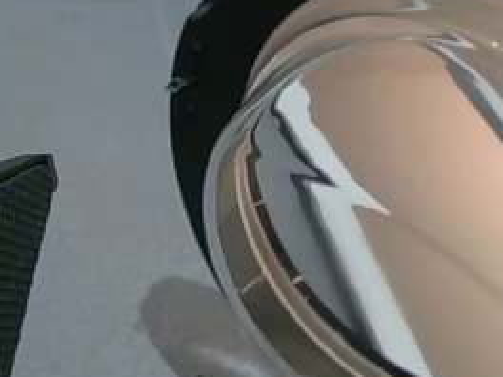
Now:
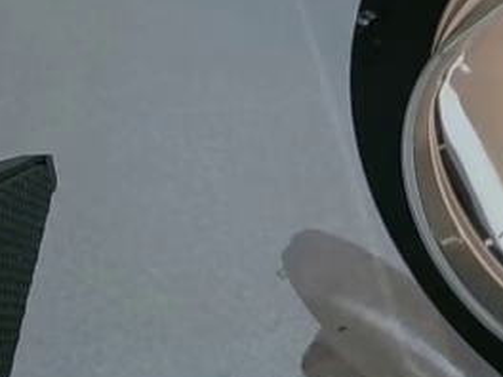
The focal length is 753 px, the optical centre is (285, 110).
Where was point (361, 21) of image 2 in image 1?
[172, 88]
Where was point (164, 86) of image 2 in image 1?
[21, 135]
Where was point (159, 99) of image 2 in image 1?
[14, 149]
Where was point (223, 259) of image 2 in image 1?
[78, 316]
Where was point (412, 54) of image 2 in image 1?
[225, 118]
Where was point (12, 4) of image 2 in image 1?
out of view
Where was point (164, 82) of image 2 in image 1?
[21, 130]
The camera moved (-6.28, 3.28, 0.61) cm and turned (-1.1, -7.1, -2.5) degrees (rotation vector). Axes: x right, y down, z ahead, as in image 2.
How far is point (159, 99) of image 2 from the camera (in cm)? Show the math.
Match in image 1: (14, 149)
Lens distortion: small
Corrected for the turn = (14, 149) rotated by (1.1, 7.1, 2.5) degrees = (114, 124)
Shift in x = 114 - 159 = -45 px
Pixels from centre = 114 - 285 = -171 px
Depth = (focal length × move right - pixels from centre × move ahead) / shift = (753 × (-6.28) - (-171) × 0.61) / (-45) = (-4728.84 - (-104.31)) / (-45) = -4624.53 / (-45) = 102.8 cm
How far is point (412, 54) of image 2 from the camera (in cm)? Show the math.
Match in image 1: (225, 118)
Lens distortion: small
Corrected for the turn = (225, 118) rotated by (1.1, 7.1, 2.5) degrees = (318, 103)
Shift in x = 318 - 412 = -94 px
Pixels from centre = 318 - 285 = 33 px
Depth = (focal length × move right - pixels from centre × move ahead) / shift = (753 × (-6.28) - 33 × 0.61) / (-94) = (-4728.84 - 20.13) / (-94) = -4748.97 / (-94) = 50.5 cm
